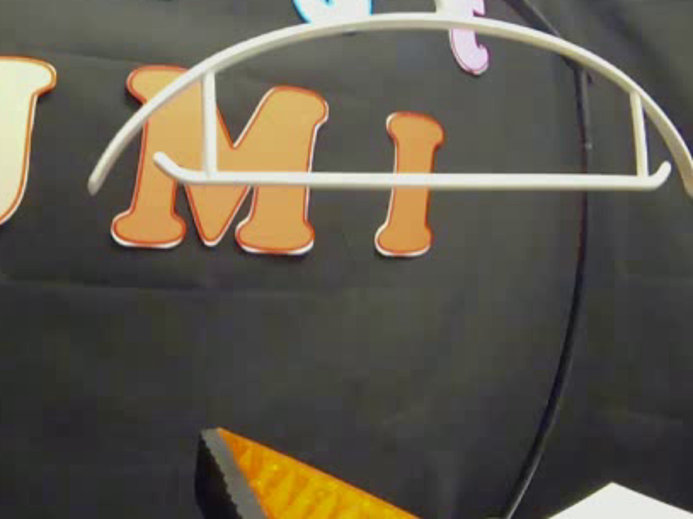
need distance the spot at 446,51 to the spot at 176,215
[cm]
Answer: Roughly 72.4 cm.
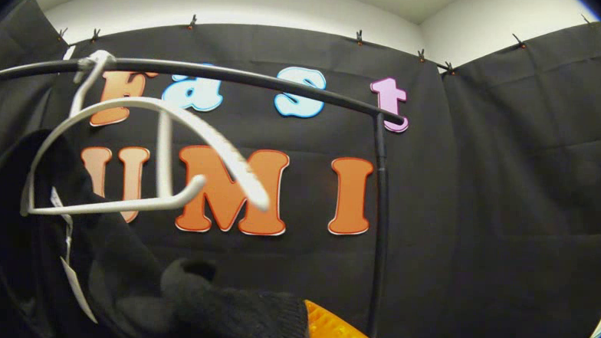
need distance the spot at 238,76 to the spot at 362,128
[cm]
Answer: Roughly 76.0 cm.
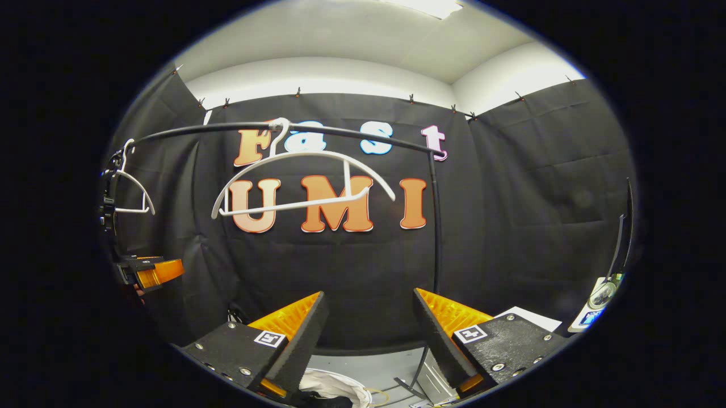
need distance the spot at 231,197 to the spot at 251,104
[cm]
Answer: Roughly 74.6 cm.
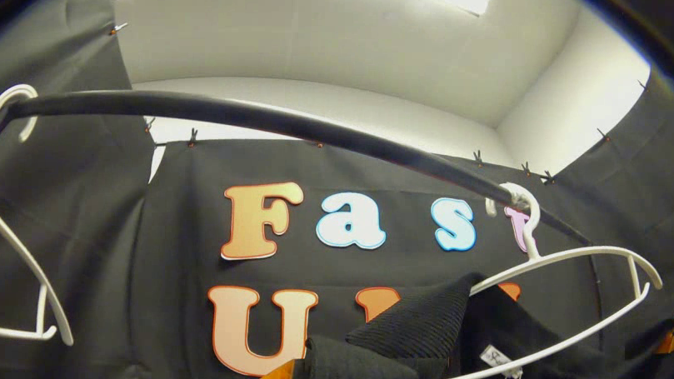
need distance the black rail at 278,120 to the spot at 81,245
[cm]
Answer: Roughly 77.8 cm.
